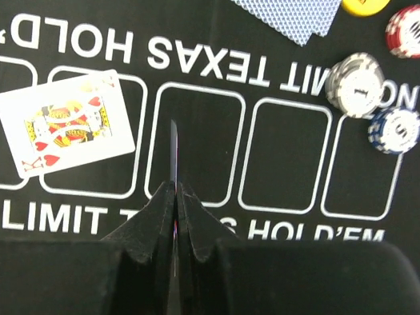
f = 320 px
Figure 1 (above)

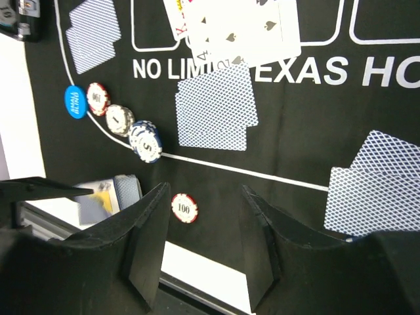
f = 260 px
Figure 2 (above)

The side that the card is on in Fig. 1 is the left.
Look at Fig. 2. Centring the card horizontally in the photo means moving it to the left.
